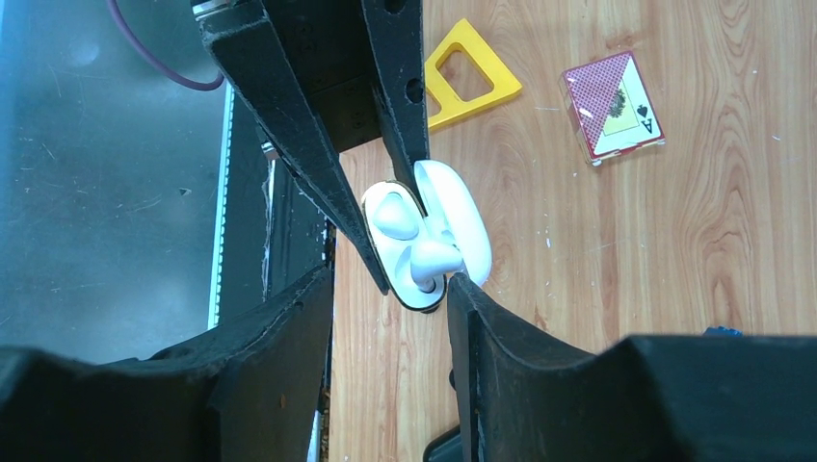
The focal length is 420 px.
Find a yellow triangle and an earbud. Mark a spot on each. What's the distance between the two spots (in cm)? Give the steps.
Yellow triangle: at (463, 40), depth ≈ 41.3 cm
Earbud: at (392, 218), depth ≈ 15.4 cm
Difference across the image ≈ 19.6 cm
Depth difference = 41.3 − 15.4 = 25.9 cm
Distance = √(difference across the image² + depth difference²) = √(19.6² + 25.9²) = 32.5 cm
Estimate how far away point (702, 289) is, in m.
0.365
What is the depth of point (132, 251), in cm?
46.9
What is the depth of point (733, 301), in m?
0.360
